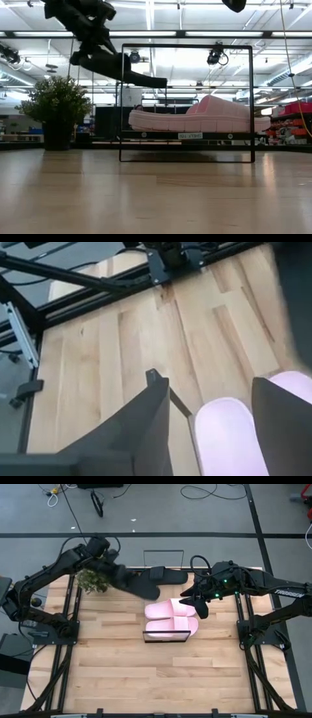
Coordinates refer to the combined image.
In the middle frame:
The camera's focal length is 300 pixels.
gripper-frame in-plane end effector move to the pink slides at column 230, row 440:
right 43 millimeters / down 186 millimeters
